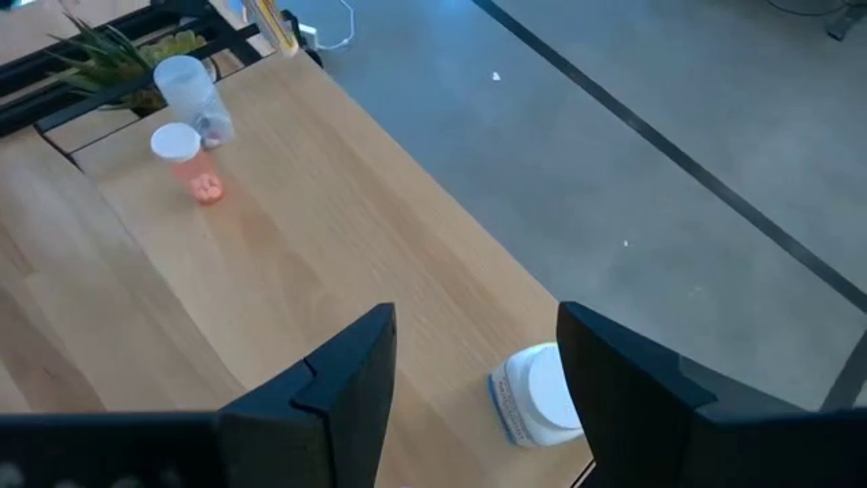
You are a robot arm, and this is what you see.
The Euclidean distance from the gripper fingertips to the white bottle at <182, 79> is 285 mm.
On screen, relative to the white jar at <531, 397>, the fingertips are higher.
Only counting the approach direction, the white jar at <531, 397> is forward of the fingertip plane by 74 mm.
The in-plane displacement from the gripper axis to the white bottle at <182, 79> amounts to 183 mm left and 58 mm up.
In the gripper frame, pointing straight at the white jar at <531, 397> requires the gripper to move down.
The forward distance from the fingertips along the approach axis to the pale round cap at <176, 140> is 176 mm.
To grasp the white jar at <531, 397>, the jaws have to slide right.
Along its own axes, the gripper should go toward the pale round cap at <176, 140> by 174 mm left and 22 mm up.
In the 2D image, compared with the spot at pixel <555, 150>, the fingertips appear lower.
